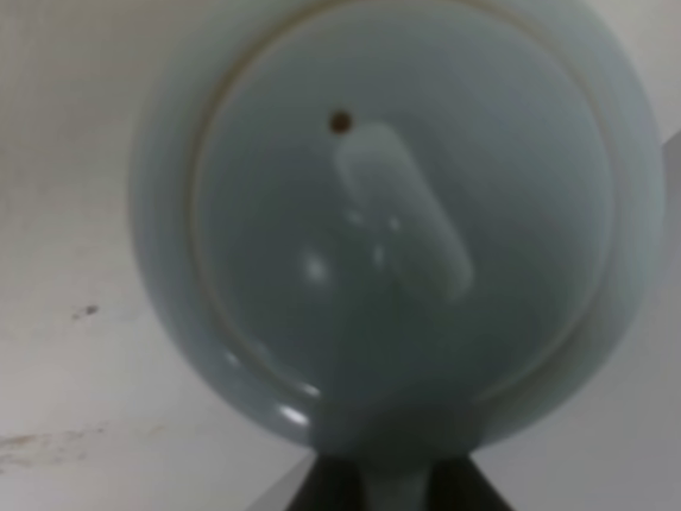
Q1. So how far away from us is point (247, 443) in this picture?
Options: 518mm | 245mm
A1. 518mm

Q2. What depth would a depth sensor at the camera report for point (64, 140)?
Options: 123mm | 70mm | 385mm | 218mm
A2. 218mm

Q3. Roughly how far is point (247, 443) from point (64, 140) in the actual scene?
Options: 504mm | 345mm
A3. 345mm

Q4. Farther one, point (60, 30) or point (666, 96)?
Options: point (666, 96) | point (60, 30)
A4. point (666, 96)

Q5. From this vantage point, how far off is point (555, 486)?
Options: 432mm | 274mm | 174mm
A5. 432mm

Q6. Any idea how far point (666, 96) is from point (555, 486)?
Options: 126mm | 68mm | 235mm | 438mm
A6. 235mm

